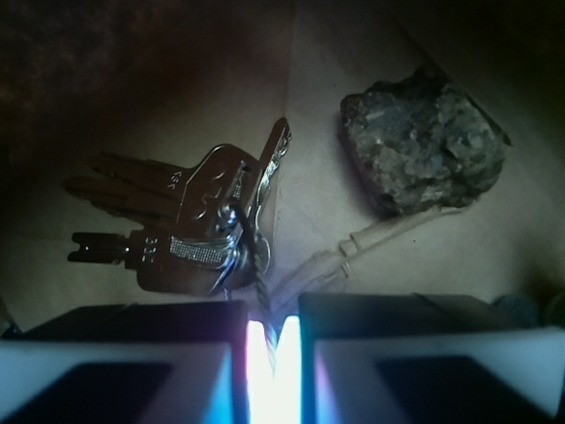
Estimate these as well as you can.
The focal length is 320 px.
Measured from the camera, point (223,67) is nine centimetres away.
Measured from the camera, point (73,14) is eight centimetres away.
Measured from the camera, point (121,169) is nine centimetres away.
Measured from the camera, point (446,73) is nine centimetres away.
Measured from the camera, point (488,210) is nine centimetres away.
